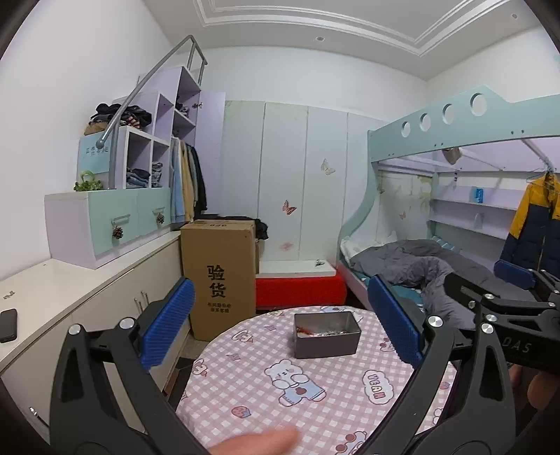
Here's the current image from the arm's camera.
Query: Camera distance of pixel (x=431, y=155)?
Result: about 1.93 meters
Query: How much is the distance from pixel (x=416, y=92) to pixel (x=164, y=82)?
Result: about 2.59 meters
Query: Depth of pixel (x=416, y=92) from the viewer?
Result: about 1.88 meters
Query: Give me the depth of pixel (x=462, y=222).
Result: about 1.54 meters
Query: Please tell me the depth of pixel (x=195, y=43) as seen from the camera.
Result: about 1.25 meters
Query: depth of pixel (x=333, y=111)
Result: about 1.83 meters
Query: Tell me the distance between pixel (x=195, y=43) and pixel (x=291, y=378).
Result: about 2.09 meters
